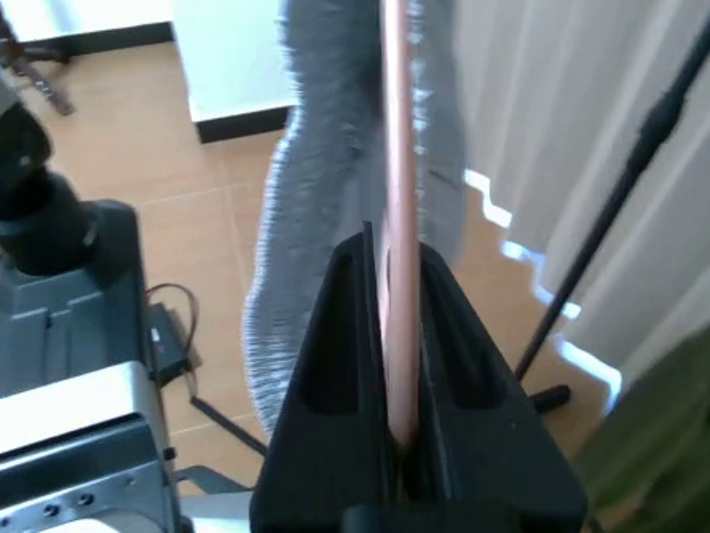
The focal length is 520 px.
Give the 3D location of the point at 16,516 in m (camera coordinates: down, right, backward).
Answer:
(0.186, -0.252, -0.376)

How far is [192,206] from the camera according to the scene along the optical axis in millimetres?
1657

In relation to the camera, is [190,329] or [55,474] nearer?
[55,474]

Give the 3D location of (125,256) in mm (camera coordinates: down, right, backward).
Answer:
(-10, -226, -506)

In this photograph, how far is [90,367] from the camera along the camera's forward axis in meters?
0.42

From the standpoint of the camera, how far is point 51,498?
386mm

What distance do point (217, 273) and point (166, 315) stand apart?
0.20m

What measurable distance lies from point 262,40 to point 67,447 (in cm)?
156.9

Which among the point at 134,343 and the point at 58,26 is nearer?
the point at 134,343

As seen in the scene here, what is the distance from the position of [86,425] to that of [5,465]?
0.06 metres

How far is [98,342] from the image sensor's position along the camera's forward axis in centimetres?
44.1

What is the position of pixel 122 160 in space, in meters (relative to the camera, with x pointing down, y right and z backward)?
(-0.375, -0.824, -1.817)

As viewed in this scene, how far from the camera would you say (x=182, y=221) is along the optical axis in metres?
1.62

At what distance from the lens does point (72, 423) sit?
0.39 meters

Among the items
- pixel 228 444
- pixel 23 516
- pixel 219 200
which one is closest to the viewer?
pixel 23 516

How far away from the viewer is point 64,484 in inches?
15.37

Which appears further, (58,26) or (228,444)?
(58,26)

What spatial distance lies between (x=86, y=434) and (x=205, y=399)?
2.923ft

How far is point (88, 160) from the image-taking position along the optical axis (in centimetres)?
183.0

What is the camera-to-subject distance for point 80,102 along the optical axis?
2.05 m

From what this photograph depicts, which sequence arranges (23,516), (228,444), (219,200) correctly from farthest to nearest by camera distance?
(219,200), (228,444), (23,516)

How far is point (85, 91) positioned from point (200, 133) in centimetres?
65.0

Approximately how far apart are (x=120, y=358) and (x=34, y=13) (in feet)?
7.67
